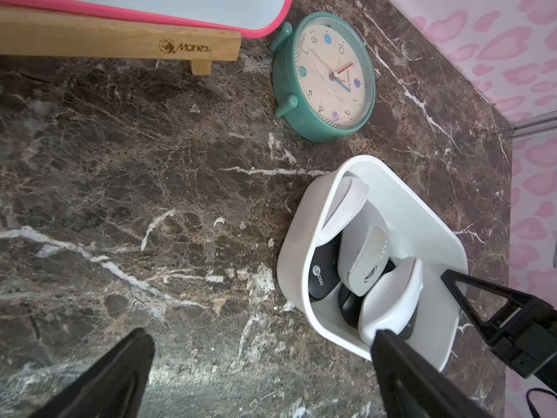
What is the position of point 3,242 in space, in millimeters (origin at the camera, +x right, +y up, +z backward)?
(-184, -21, -143)

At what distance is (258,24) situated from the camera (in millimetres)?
179

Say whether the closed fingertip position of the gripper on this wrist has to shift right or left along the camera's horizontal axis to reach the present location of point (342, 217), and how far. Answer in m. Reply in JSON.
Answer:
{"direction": "right", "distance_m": 0.063}

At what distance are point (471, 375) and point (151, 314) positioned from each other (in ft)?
1.855

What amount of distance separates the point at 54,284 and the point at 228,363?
15.5 centimetres

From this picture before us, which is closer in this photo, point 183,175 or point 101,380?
point 101,380

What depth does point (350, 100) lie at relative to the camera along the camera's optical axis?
267mm

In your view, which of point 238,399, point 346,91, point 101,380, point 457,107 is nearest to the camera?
point 101,380

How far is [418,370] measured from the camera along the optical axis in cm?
7.6

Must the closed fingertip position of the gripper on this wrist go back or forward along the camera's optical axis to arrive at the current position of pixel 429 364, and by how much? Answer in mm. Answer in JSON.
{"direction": "back", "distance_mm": 17}

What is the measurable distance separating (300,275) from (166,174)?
0.456 ft

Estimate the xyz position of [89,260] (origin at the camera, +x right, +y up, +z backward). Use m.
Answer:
(-0.143, -0.036, -0.167)

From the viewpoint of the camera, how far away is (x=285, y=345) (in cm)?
25.3

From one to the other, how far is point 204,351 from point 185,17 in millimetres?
249

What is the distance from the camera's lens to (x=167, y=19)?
150 mm

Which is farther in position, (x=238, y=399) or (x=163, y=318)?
(x=238, y=399)

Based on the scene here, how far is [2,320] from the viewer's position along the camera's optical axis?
141 millimetres

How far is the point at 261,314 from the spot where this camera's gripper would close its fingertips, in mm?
154

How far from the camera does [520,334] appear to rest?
0.827 ft

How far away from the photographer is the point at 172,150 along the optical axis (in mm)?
202

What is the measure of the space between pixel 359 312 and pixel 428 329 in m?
0.119

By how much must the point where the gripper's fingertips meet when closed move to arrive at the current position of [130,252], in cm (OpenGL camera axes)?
(-11.4, 1.7, -8.6)

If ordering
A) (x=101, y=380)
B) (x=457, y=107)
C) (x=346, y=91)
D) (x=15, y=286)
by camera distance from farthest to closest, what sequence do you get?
(x=457, y=107) → (x=346, y=91) → (x=15, y=286) → (x=101, y=380)

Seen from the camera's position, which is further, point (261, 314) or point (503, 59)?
point (503, 59)

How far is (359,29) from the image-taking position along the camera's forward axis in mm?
342

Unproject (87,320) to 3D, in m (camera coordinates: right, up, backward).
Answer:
(-0.143, -0.078, -0.165)

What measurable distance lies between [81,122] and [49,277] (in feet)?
0.359
